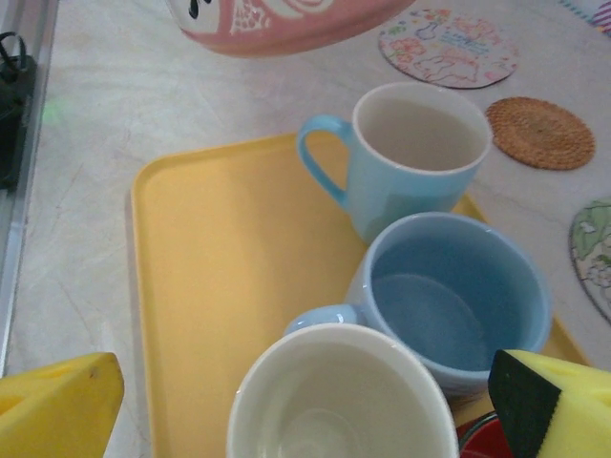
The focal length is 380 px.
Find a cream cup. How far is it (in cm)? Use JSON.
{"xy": [334, 401], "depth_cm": 20.7}
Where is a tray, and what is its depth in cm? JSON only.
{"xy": [220, 277], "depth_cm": 27.8}
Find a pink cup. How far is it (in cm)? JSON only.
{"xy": [286, 19], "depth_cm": 8.9}
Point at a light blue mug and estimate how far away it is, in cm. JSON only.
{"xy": [410, 153], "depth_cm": 28.2}
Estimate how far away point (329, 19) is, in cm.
9.0
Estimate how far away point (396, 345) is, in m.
0.150
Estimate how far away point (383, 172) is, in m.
0.213
